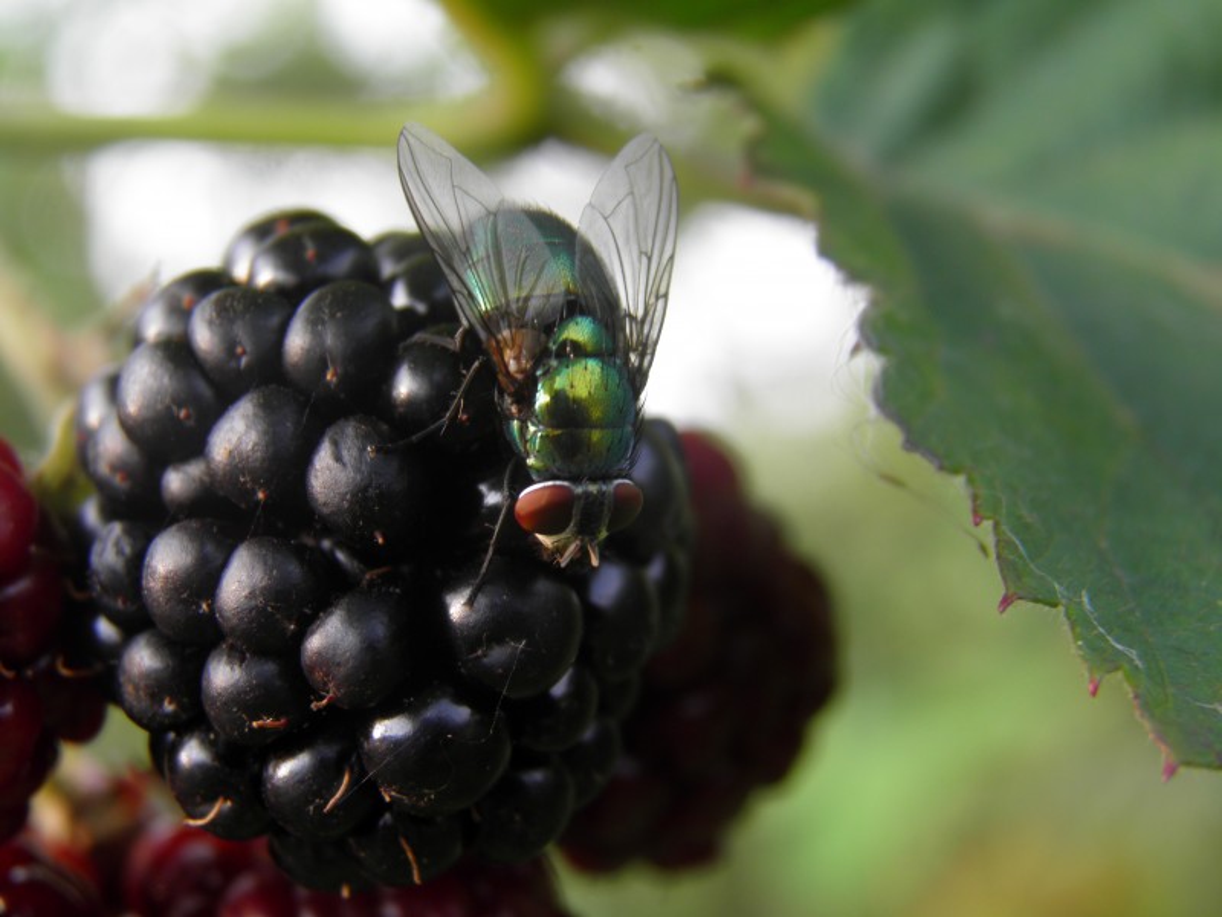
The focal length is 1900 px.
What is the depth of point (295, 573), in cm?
5.8
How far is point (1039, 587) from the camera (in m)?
0.060
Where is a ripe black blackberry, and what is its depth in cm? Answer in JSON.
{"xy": [352, 569], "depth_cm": 5.9}
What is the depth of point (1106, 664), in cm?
6.0
